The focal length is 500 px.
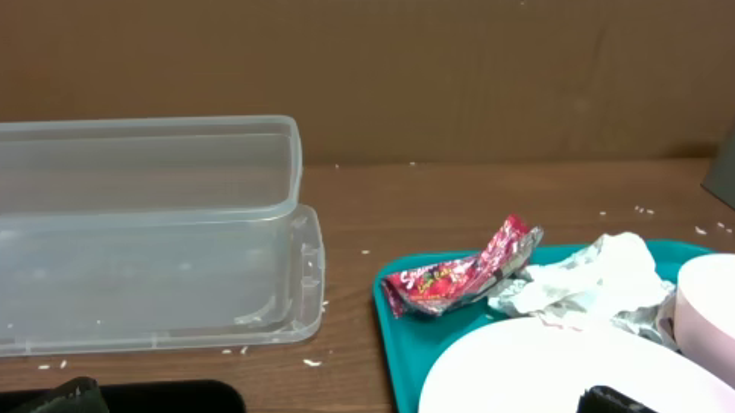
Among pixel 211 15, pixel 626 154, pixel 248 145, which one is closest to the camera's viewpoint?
pixel 248 145

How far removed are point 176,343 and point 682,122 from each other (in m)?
0.648

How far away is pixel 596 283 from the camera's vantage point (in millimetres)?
351

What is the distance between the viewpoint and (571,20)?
0.569 meters

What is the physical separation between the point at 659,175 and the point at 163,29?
60.4 centimetres

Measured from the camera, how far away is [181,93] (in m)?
0.564

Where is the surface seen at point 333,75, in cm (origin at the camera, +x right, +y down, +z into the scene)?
(-4.0, -14.9, 57.0)

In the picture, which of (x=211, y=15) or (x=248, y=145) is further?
(x=211, y=15)

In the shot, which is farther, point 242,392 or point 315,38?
point 315,38

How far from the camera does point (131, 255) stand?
1.005 feet

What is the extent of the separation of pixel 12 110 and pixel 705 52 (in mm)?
812

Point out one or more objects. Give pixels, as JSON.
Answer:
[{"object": "clear tub", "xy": [85, 245]}]

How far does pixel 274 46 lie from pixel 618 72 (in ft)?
1.325

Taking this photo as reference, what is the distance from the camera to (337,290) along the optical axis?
1.292 feet

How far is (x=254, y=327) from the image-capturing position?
0.346 m

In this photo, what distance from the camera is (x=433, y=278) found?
0.374 m

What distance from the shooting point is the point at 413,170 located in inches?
23.91

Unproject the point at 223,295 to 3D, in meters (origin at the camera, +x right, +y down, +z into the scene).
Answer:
(-0.112, 0.069, 0.376)
